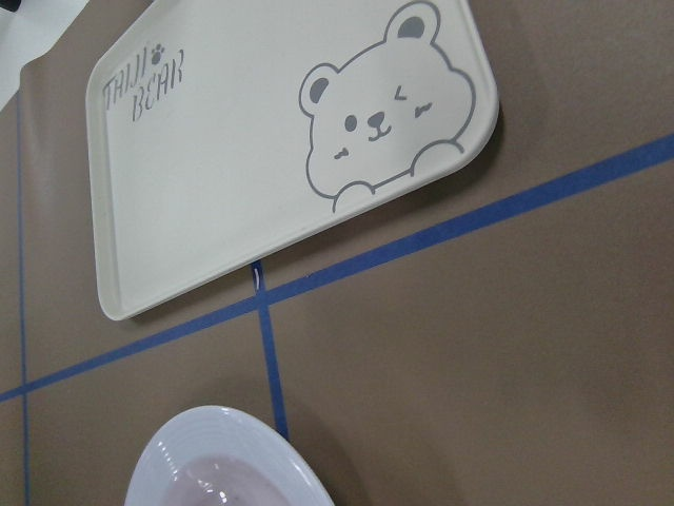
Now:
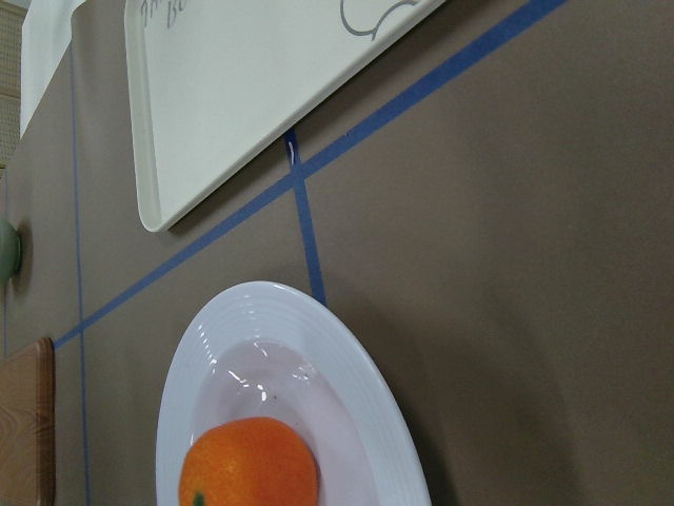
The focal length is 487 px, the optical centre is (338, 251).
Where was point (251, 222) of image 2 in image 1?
[215, 331]
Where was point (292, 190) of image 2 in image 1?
[256, 311]
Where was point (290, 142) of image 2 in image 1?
[255, 269]
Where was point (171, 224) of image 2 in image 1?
[132, 315]
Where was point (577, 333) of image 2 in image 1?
[486, 485]
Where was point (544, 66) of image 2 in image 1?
[469, 272]
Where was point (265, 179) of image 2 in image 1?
[231, 295]
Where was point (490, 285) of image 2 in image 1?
[423, 434]
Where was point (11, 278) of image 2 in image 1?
out of view
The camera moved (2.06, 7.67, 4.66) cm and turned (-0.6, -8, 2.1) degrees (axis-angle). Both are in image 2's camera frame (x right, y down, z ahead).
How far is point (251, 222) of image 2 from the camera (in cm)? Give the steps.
Same point in image 1: (215, 331)
Lens distortion: small
Corrected for the turn = (215, 331) rotated by (0.6, 8, -2.1) degrees = (288, 327)
Disparity in y = 327 − 222 = 105 px
Pixels from centre = 327 − 251 = 76 px
Depth = (focal length × move down − pixels from centre × move ahead) ÷ disparity = (487 × 7.67 − 76 × 4.66) ÷ 105 = (3735.29 − 354.16) ÷ 105 = 3381.13 ÷ 105 = 32.2 cm
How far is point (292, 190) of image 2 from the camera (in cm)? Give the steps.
Same point in image 1: (256, 311)
Lens distortion: small
Corrected for the turn = (256, 311) rotated by (0.6, 8, -2.1) degrees = (327, 307)
Disparity in y = 307 − 190 = 117 px
Pixels from centre = 307 − 251 = 56 px
Depth = (focal length × move down − pixels from centre × move ahead) ÷ disparity = (487 × 7.67 − 56 × 4.66) ÷ 117 = (3735.29 − 260.96) ÷ 117 = 3474.33 ÷ 117 = 29.7 cm
